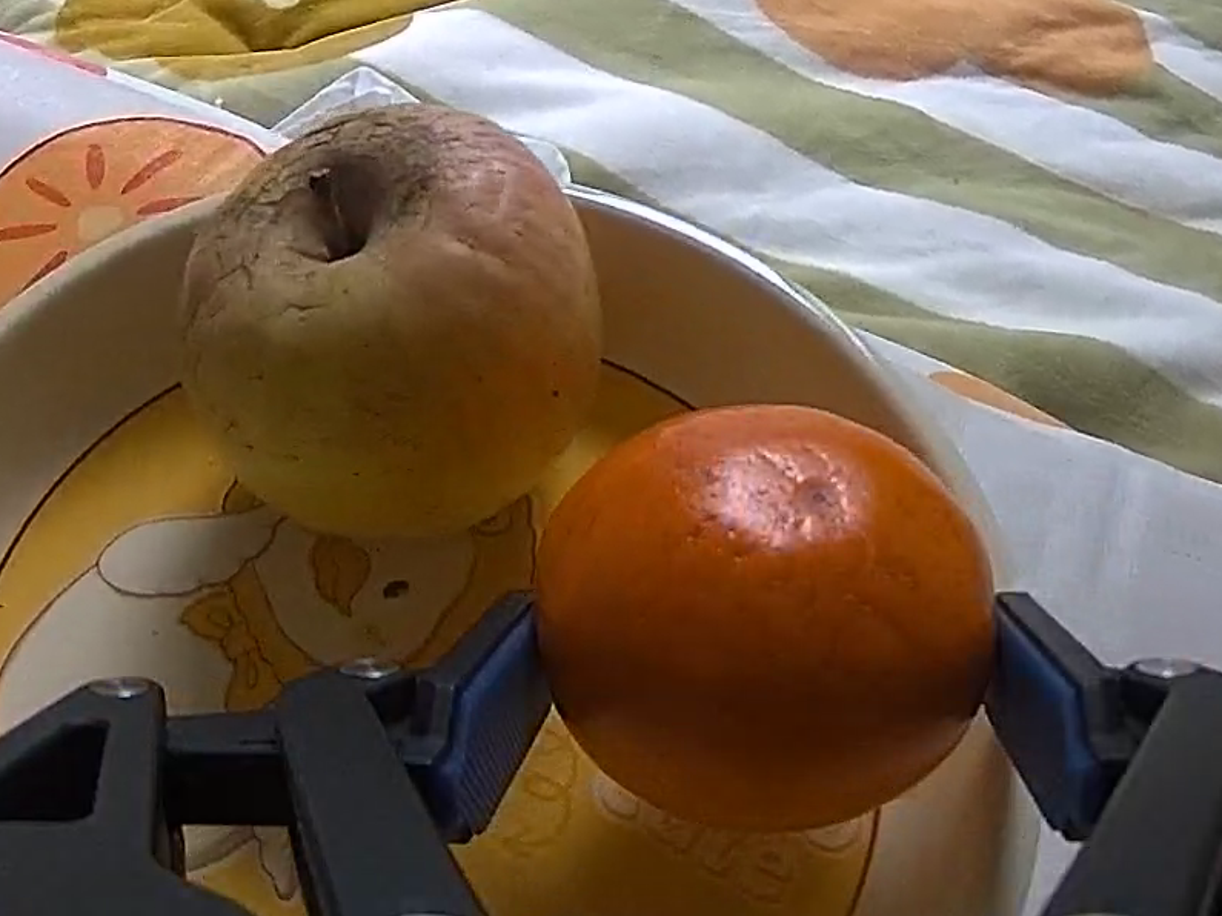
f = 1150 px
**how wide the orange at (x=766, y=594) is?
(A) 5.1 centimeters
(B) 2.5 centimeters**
A

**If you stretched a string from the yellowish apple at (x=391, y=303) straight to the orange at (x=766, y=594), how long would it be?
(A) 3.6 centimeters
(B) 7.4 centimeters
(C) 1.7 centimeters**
B

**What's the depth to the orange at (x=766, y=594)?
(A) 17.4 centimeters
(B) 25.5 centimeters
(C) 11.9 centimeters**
C

